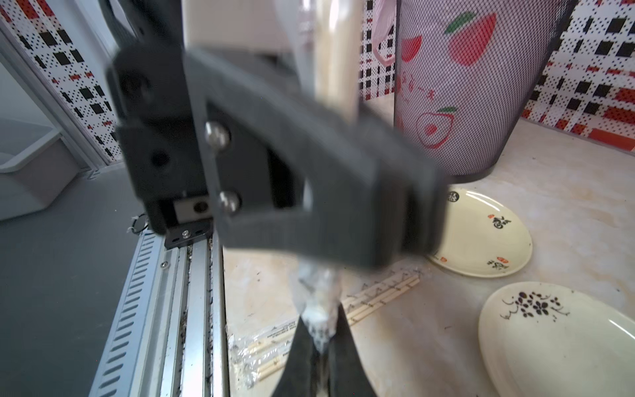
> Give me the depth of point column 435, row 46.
about 29.0 centimeters
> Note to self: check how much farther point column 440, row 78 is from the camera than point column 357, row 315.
about 6.1 centimeters
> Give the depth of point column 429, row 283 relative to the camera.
about 26.7 centimeters
